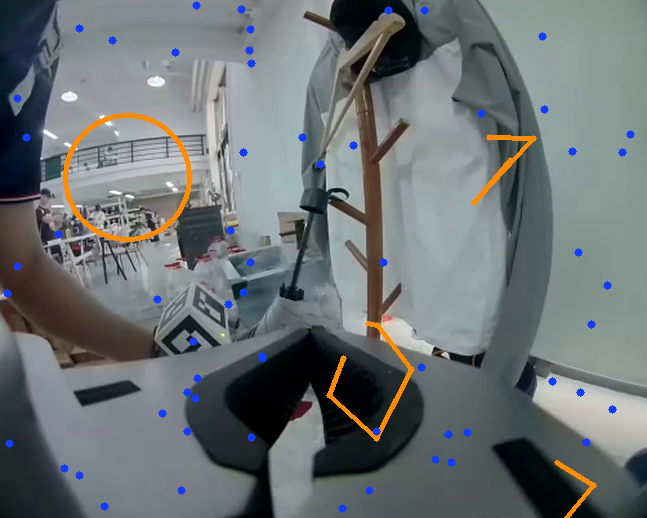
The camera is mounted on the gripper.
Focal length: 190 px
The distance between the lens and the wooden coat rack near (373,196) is three hundred thirty-seven millimetres.
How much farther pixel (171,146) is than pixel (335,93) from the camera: four thousand twenty-six millimetres.
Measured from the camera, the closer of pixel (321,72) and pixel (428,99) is pixel (428,99).
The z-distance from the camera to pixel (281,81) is nine hundred eighty-three millimetres.
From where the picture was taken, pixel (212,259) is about one thousand five hundred millimetres away.
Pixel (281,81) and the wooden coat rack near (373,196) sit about one thousand three hundred sixteen millimetres from each other.
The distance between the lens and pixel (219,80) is three thousand one hundred fifty-eight millimetres.
